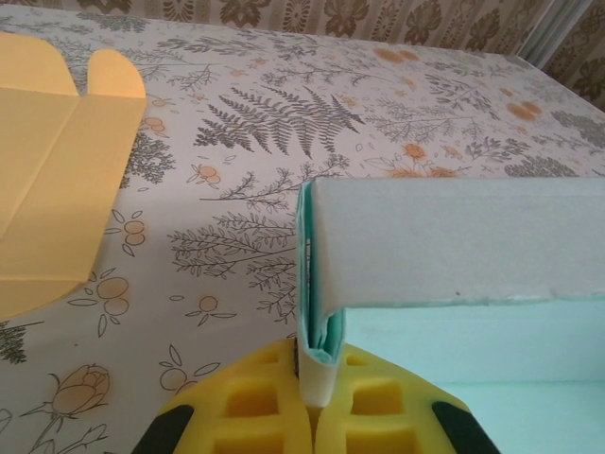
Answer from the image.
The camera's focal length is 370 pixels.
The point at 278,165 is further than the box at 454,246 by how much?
19.3 cm
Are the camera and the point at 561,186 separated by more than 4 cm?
yep
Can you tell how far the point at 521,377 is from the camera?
14.7 cm
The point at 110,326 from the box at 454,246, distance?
14.6 cm
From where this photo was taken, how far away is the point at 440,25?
56.0 cm
